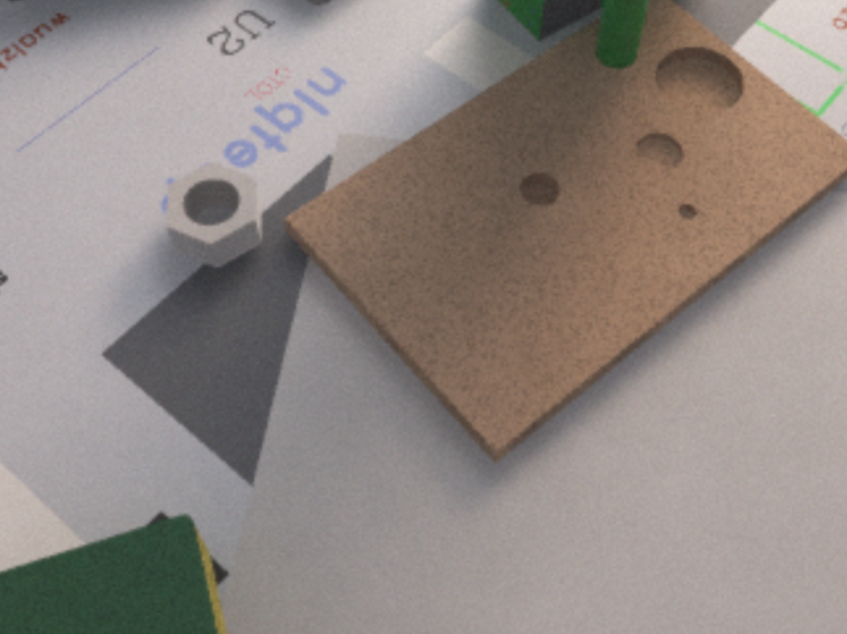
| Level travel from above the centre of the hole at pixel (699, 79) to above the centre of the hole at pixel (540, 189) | 3.5 inches |
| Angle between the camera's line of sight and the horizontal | 61° |
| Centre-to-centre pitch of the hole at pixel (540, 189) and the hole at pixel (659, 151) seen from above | 2.0 inches |
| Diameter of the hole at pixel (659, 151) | 0.8 inches |
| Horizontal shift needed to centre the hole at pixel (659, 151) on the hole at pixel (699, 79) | 1.7 inches |
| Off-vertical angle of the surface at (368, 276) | 90° |
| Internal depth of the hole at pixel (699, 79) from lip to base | 0.3 inches |
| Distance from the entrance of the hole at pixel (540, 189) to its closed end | 0.3 inches |
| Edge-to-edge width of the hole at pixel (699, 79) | 1.5 inches |
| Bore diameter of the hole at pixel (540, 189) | 0.6 inches |
